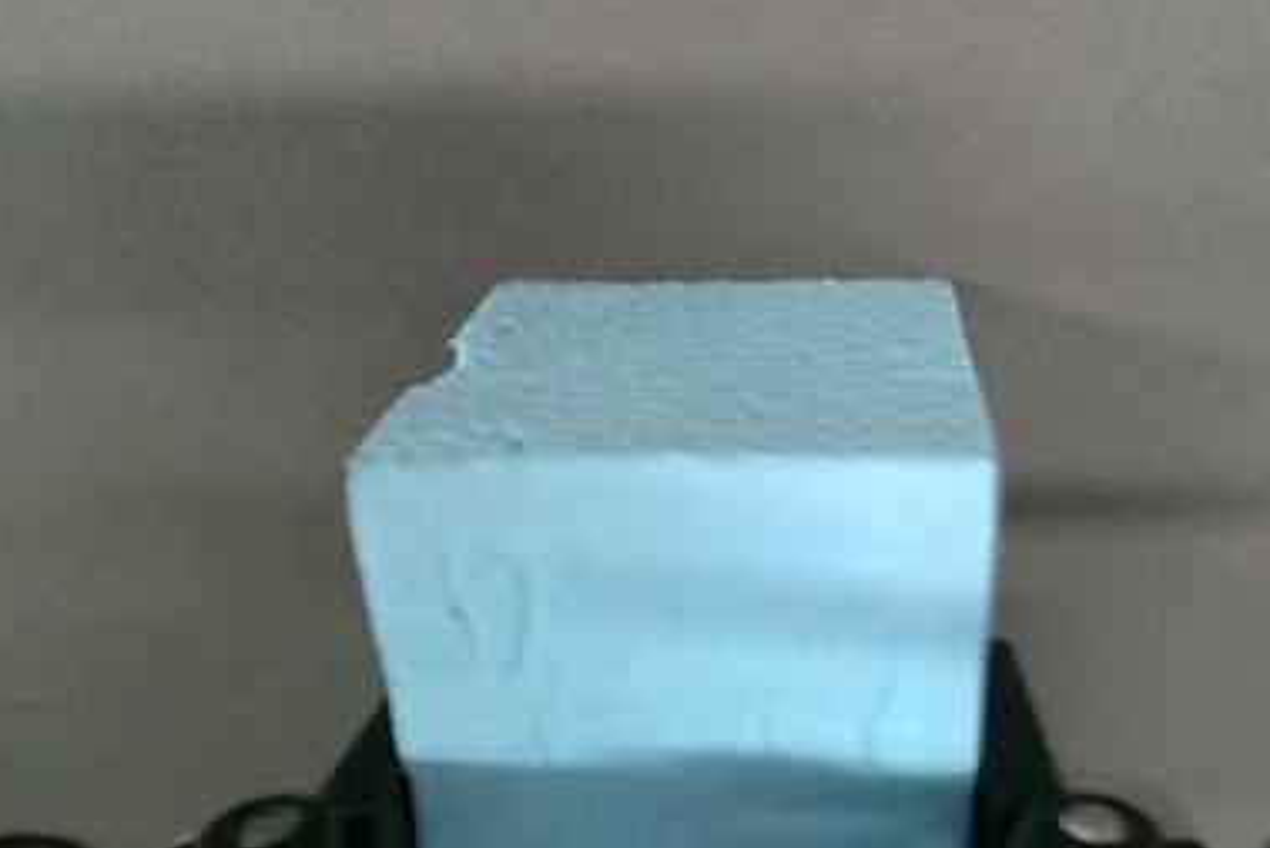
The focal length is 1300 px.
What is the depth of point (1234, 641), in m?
0.184
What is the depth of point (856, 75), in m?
0.162
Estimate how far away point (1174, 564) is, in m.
0.181
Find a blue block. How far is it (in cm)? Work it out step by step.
Pixel: (678, 534)
Edges: (380, 655), (983, 655)
Apparent size = 983 − 380 = 603 px
Actual size ≈ 5.5 cm
Depth = focal length × actual size / apparent size = 1300 × 5.5 / 603 = 11.9 cm
